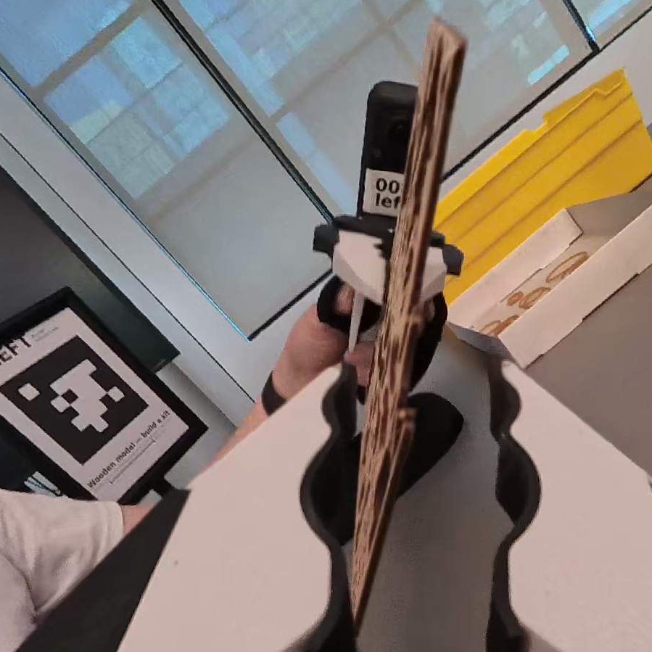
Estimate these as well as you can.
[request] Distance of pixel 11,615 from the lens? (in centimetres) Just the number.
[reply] 38.1
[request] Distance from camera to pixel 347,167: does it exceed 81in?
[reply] Yes
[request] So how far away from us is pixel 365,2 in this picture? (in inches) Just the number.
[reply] 116.4
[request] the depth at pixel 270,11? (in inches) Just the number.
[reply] 116.8
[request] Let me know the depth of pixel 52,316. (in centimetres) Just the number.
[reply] 98.7
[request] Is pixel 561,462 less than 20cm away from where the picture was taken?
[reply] Yes
